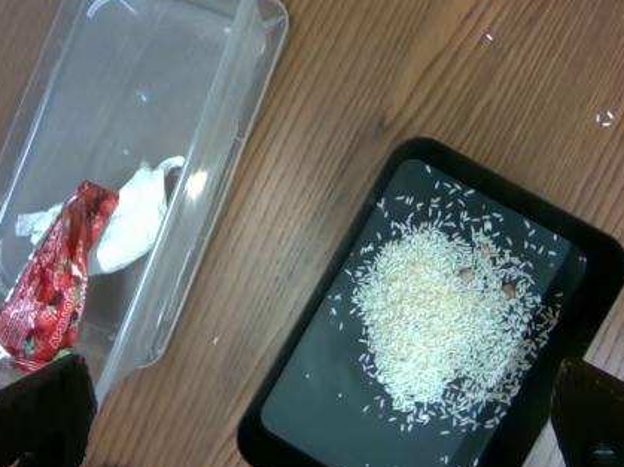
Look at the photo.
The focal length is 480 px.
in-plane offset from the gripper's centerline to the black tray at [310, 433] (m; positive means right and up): [-0.010, -0.252]
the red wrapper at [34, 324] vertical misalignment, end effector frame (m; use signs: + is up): -0.138
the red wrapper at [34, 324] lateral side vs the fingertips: left
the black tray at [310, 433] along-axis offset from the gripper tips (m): 0.200
